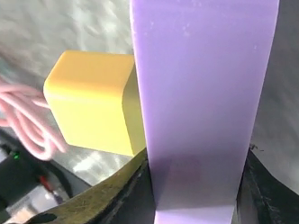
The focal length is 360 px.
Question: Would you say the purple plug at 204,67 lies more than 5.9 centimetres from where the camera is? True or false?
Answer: true

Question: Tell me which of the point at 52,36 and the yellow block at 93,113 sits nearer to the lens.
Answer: Pretty sure it's the yellow block at 93,113.

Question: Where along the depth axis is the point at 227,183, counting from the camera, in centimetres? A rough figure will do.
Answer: The depth is 12 centimetres.

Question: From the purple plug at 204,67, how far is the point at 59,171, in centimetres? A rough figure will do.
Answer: Approximately 46 centimetres.

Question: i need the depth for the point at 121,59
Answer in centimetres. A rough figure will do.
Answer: It's roughly 14 centimetres from the lens.

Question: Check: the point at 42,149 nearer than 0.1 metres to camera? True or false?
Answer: false

